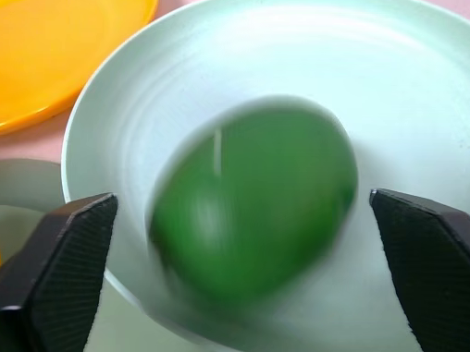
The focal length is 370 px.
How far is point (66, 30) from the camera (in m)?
0.25
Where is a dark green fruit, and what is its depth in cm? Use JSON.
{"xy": [254, 204], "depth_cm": 9.9}
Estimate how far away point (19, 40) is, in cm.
25.2
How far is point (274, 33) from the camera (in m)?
0.20
